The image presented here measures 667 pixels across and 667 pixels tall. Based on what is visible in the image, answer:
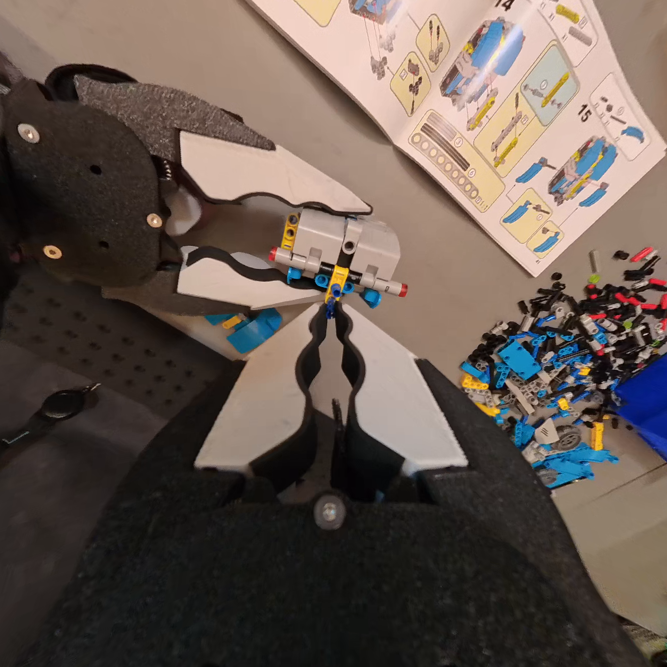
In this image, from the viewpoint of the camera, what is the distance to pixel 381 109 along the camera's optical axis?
197 mm

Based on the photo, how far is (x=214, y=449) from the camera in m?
0.07

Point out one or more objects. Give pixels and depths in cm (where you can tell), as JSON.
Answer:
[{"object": "black perforated mat", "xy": [90, 353], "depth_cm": 27.4}, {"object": "yellow beam", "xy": [337, 279], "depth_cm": 15.5}, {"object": "small blue pin", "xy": [330, 308]}]

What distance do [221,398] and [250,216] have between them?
0.20 meters

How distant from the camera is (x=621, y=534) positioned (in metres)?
0.51

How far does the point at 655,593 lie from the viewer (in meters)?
0.65

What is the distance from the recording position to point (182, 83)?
19.9cm

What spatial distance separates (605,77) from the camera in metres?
0.20

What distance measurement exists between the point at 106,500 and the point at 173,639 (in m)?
0.34

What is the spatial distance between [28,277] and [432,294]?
1.185ft

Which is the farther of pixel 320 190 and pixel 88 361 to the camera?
pixel 88 361

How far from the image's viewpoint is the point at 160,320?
280mm

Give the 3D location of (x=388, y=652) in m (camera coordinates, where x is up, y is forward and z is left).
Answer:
(-0.042, 0.037, -0.007)

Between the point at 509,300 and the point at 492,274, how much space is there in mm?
37

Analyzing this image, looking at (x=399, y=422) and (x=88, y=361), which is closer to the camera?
(x=399, y=422)

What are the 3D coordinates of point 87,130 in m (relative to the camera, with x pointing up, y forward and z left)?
(0.076, 0.105, 0.093)

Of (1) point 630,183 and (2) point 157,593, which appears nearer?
(2) point 157,593

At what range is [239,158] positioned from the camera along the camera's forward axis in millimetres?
129
